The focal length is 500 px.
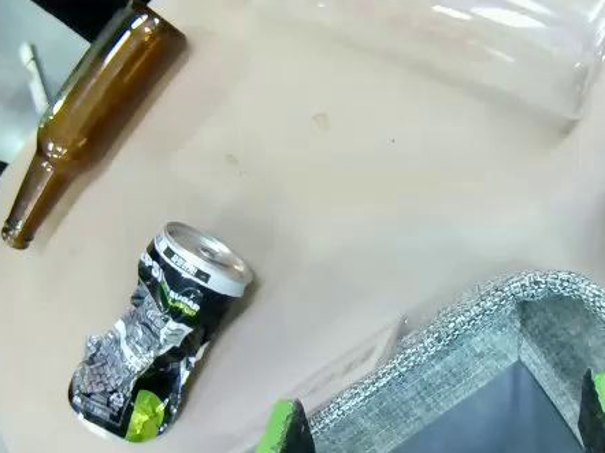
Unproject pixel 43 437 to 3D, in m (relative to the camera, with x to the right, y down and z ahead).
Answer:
(-0.208, 0.159, 0.328)

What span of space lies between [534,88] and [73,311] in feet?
1.083

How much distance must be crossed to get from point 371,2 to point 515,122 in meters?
0.111

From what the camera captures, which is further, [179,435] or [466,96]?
[179,435]

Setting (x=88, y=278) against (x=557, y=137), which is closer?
(x=557, y=137)

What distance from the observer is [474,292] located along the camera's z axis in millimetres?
231

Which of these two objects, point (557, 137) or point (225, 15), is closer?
point (557, 137)

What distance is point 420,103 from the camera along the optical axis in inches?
10.16

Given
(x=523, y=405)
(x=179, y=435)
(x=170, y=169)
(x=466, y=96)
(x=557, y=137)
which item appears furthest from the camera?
(x=170, y=169)

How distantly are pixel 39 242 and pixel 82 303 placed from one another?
0.238 ft

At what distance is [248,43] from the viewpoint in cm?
30.8

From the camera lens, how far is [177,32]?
0.307 metres

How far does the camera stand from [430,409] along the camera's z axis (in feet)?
0.717

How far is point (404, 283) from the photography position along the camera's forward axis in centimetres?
24.6

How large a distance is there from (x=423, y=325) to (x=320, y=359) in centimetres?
5.8

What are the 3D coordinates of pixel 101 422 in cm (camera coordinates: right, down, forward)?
(-11.6, 10.7, 25.0)

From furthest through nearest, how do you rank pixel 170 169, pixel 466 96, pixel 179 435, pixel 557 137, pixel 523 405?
1. pixel 170 169
2. pixel 179 435
3. pixel 466 96
4. pixel 557 137
5. pixel 523 405

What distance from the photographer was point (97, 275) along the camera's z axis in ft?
1.065

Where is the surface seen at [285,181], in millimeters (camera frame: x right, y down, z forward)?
(-10, -26, 280)

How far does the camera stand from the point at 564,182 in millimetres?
223

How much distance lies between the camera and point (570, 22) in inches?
9.12

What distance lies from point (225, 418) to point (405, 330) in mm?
119

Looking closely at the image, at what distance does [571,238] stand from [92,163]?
1.021ft
